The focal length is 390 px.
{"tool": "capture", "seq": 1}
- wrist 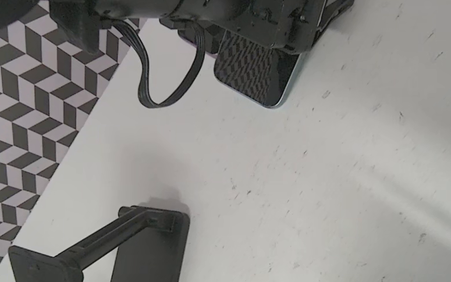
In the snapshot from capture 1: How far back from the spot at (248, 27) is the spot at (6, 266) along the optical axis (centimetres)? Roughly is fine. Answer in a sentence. The spot at (6, 266) is 18 cm farther back.
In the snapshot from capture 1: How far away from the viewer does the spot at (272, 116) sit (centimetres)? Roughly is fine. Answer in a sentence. I'd estimate 32 cm.
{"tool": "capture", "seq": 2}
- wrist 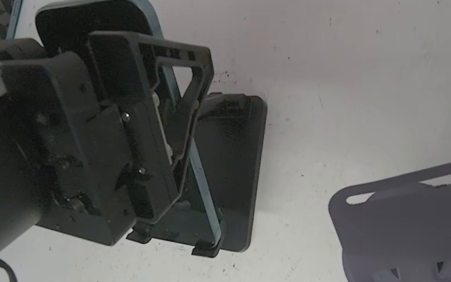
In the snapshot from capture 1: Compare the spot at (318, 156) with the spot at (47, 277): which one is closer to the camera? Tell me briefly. Going with the spot at (47, 277).
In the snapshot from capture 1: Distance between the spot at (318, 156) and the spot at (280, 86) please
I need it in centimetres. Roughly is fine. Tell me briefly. Best guess: 6 cm.
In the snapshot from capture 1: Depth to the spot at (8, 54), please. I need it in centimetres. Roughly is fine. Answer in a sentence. The spot at (8, 54) sits about 42 cm away.
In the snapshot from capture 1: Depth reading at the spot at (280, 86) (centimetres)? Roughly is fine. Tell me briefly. Looks like 31 cm.
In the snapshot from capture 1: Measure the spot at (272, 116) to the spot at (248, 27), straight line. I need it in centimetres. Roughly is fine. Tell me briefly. Just about 8 cm.
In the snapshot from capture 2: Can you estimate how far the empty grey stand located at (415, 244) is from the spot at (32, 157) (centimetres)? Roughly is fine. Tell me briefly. Straight line: 16 cm.
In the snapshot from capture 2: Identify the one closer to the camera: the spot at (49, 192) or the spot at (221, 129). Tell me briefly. the spot at (49, 192)
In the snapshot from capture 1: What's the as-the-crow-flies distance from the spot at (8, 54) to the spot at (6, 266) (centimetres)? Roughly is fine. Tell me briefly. Approximately 23 cm.
